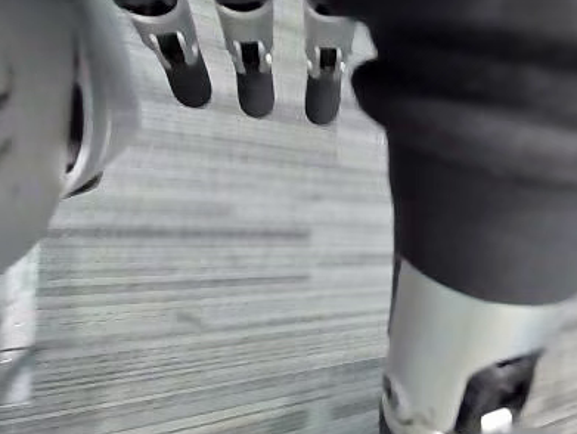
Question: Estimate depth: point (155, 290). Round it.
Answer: Looks like 56 cm.

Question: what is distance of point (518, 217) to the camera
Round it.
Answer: Roughly 5 cm.

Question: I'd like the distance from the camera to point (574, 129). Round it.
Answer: Somewhere near 4 cm.

